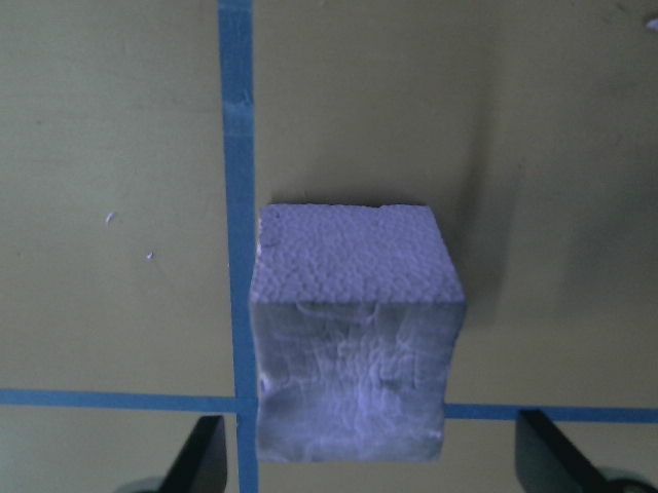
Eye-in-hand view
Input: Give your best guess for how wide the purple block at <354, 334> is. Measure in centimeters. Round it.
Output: 6 cm.
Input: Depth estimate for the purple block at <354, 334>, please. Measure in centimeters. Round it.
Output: 13 cm.
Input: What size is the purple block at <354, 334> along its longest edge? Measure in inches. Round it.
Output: 3 in.
